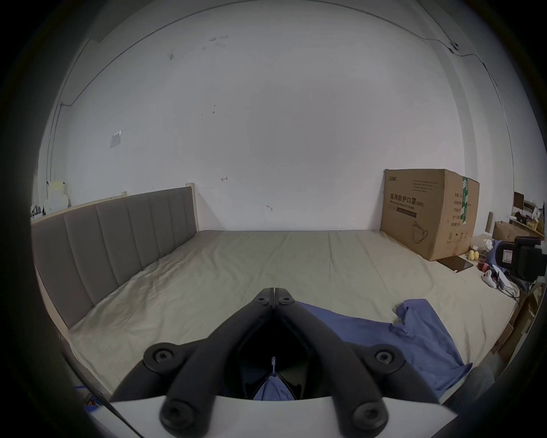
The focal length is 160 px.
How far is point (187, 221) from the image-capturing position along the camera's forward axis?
1.034m

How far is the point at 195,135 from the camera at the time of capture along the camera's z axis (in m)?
1.060

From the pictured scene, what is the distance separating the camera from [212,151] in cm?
109.3

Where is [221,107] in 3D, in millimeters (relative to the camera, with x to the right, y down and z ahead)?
(-404, -858, 1002)

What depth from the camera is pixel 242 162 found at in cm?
110.7

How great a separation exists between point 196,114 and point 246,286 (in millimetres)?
1284

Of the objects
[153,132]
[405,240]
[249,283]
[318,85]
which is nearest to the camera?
[249,283]

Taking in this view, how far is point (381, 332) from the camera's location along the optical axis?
29.4 cm

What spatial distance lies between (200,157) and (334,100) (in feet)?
3.641

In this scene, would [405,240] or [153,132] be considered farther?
[153,132]

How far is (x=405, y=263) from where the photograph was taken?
60.8cm

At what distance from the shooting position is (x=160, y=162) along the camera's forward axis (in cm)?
111.2

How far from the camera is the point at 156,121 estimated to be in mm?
1014

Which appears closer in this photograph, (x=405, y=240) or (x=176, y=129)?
(x=405, y=240)

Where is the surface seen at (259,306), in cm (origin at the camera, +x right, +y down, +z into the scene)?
(-0.9, 5.1, 8.6)

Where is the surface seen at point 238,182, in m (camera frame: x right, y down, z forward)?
(-0.257, -0.272, 1.143)

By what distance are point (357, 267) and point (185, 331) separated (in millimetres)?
694

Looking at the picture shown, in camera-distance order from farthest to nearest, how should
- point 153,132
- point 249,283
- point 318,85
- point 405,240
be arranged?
point 153,132, point 318,85, point 405,240, point 249,283

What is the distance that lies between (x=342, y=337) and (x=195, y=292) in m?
0.484

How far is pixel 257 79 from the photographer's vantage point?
3.056 feet

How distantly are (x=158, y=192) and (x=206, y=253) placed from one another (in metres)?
0.444

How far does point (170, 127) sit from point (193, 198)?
667 mm

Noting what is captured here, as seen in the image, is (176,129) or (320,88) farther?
(176,129)
